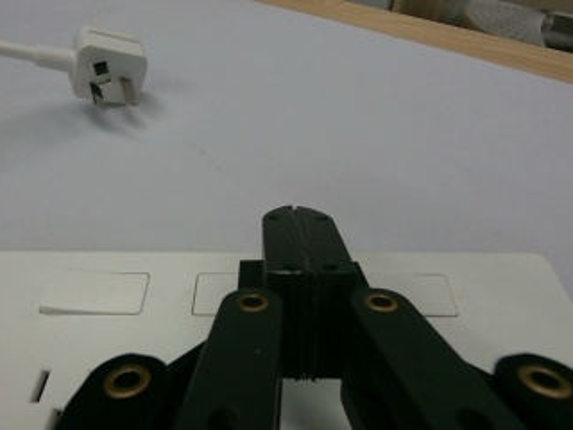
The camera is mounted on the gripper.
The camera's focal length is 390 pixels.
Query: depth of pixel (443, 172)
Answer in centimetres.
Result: 18.5 centimetres.
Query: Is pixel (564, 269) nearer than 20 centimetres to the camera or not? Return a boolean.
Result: True
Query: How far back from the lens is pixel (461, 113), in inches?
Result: 8.6 inches.
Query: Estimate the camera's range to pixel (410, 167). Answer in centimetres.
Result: 18.7 centimetres.
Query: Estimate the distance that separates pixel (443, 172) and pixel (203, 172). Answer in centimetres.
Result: 11.1 centimetres.
